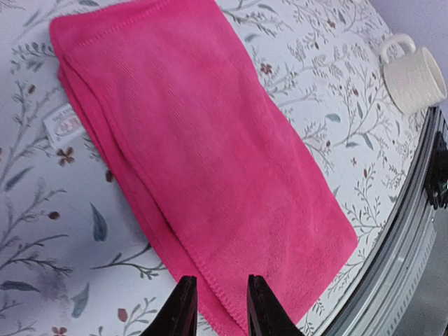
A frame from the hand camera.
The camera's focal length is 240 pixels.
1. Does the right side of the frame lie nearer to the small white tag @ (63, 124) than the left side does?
no
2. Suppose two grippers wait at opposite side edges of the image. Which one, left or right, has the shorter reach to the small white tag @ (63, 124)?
left
